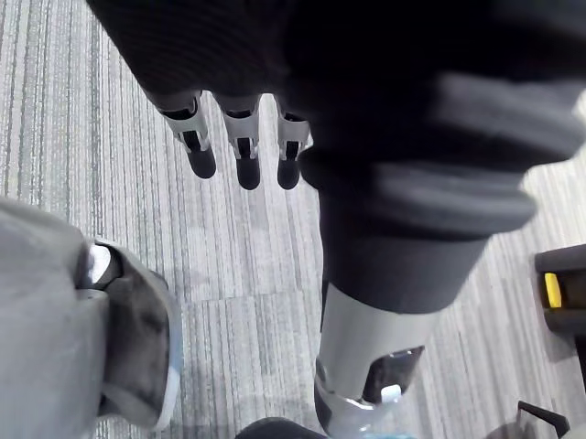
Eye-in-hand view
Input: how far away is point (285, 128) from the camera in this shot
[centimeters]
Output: 12.1 cm.
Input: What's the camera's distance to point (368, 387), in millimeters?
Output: 82 mm.
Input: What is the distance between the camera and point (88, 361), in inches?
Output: 6.0 in.
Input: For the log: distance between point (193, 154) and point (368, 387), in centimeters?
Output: 13.4 cm.
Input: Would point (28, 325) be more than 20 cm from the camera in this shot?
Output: No.
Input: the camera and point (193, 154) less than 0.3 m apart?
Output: Yes.
